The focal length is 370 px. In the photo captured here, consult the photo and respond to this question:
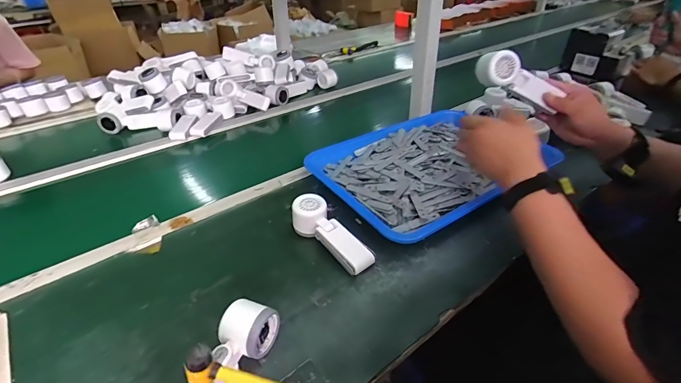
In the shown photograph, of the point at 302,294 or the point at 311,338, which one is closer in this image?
the point at 311,338

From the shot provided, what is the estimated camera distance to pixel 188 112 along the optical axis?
1.011m

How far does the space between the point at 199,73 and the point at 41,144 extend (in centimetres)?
52.1

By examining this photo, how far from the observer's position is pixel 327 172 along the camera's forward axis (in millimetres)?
772

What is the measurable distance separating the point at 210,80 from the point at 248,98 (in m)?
0.169

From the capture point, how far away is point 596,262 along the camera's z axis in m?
0.442

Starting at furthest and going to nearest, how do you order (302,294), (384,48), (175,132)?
(384,48), (175,132), (302,294)

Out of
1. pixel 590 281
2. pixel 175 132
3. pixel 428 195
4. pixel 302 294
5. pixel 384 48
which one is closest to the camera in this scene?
pixel 590 281

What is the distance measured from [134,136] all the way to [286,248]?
667 millimetres

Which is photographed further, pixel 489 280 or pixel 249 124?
pixel 249 124

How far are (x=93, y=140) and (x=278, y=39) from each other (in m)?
0.740

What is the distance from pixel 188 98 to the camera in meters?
1.068

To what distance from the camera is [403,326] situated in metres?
0.483

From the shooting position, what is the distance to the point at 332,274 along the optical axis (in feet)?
1.826

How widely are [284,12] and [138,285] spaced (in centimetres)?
110.1

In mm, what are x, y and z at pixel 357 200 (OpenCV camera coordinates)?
(31, 16, 659)

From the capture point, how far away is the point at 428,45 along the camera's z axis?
2.727 feet

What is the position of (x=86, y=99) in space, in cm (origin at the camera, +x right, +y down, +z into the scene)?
(-82.9, -30.0, 119.2)

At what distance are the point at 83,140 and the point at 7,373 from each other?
3.181 ft

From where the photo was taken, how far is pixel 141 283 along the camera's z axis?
1.755ft

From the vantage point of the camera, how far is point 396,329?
0.480 meters

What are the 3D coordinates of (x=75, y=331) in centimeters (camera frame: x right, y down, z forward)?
(-34.2, 18.1, 47.3)

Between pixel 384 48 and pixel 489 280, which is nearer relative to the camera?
pixel 489 280
